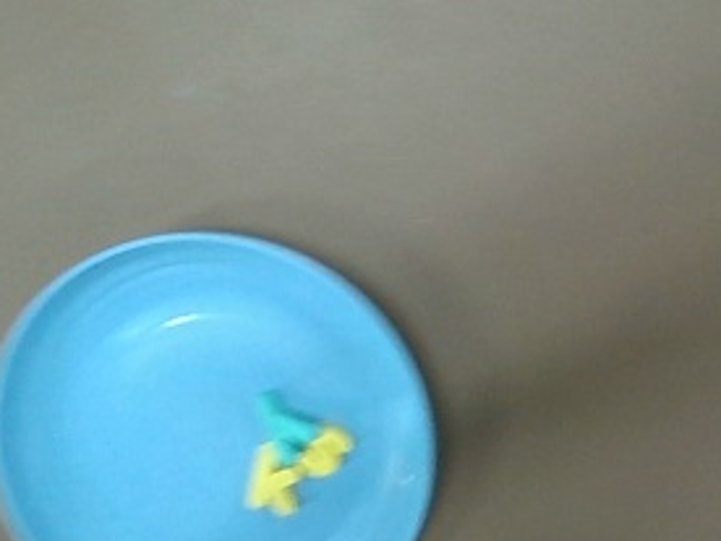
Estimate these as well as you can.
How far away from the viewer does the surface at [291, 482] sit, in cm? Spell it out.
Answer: forty-six centimetres
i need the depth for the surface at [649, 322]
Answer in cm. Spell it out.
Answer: forty-five centimetres
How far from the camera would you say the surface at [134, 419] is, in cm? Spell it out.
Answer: forty-seven centimetres
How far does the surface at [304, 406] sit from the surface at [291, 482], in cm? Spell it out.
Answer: four centimetres
